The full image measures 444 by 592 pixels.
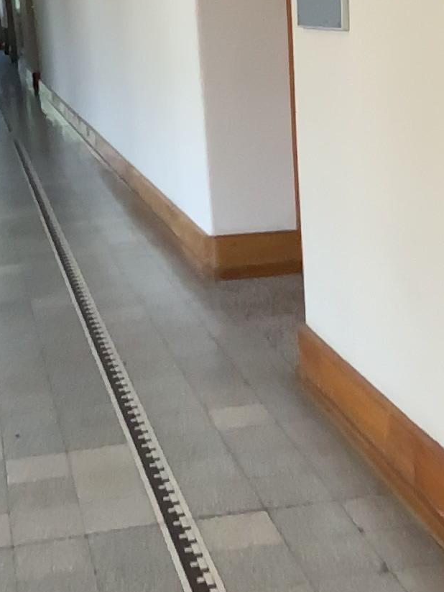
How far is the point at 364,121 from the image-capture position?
3221 millimetres

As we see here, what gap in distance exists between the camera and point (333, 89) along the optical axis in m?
3.45

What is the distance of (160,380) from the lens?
4.21 metres

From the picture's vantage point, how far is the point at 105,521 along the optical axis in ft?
10.4

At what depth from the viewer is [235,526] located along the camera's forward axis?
308 cm

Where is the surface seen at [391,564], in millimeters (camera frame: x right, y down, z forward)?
(413, 655, 2852)

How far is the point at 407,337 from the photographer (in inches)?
122

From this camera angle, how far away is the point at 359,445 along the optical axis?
3448 mm

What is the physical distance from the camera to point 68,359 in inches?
178

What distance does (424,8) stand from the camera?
2.70 m
